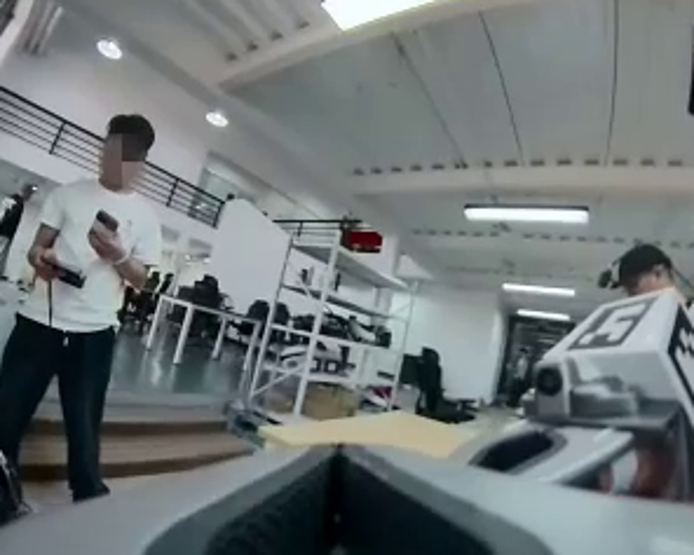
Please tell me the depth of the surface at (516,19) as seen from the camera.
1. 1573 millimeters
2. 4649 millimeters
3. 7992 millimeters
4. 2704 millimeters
1
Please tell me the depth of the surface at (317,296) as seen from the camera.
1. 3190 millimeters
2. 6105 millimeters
1
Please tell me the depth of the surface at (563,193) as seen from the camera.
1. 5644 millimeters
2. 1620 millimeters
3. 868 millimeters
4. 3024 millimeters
4
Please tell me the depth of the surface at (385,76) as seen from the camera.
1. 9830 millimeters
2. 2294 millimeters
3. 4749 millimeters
2
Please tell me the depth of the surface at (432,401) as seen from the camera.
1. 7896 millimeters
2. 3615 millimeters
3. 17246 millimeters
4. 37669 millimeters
2
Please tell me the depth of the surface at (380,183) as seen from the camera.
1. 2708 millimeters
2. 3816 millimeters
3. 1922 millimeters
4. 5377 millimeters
2
